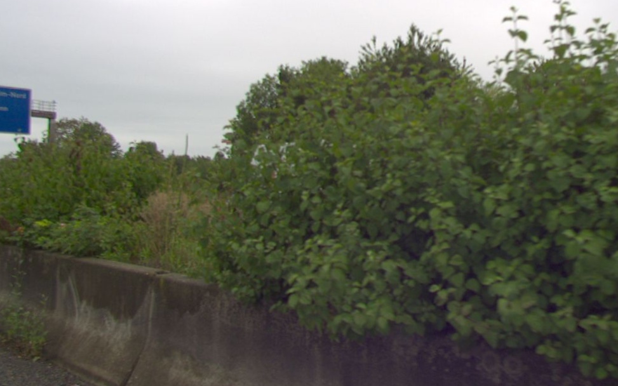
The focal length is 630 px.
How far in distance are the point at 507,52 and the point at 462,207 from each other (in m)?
1.06

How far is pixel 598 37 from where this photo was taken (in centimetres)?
286

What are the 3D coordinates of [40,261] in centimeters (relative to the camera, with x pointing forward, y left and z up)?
(624, 236, -59)

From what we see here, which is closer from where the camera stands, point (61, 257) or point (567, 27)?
point (567, 27)

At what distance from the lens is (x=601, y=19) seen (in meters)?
2.42

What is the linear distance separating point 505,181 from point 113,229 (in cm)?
449

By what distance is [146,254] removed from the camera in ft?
19.9

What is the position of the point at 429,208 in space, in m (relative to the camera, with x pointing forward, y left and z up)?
(2.72, -0.53, -0.07)

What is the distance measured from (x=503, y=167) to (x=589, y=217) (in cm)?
53

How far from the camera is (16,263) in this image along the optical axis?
6.76 metres

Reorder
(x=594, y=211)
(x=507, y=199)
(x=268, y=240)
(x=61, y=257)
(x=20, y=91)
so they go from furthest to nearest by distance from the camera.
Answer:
(x=20, y=91) → (x=268, y=240) → (x=61, y=257) → (x=507, y=199) → (x=594, y=211)

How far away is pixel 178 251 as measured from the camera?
233 inches

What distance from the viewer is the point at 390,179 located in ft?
10.3

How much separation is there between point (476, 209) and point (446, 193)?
461mm

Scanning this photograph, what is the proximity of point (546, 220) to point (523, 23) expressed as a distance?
855 mm

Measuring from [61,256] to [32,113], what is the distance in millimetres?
65207

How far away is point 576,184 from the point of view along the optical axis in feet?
7.47

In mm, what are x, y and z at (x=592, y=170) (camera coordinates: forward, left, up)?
(2229, -1059, 79)

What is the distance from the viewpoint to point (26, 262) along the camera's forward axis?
21.3 feet

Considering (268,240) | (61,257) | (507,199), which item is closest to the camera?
(507,199)

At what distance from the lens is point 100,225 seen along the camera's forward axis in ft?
19.2

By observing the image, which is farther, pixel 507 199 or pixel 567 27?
pixel 567 27

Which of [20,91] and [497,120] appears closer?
[497,120]
